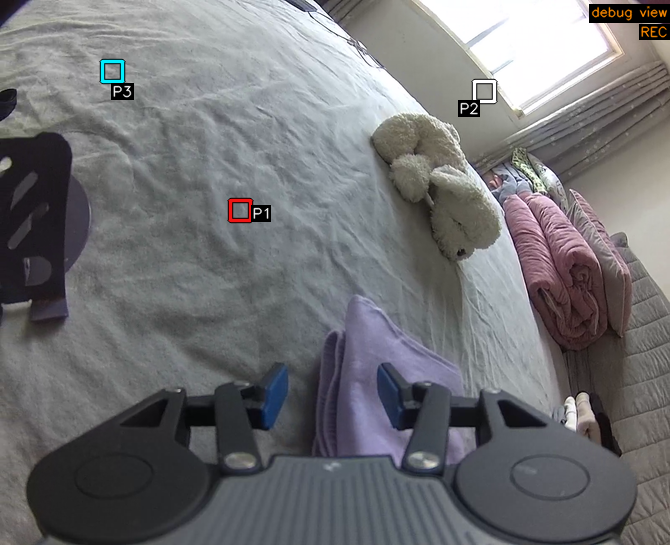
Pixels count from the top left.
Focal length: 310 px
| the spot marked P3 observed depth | 17.0 centimetres |
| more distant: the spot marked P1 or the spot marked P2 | The spot marked P2 |
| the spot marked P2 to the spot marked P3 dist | 250.5 centimetres |
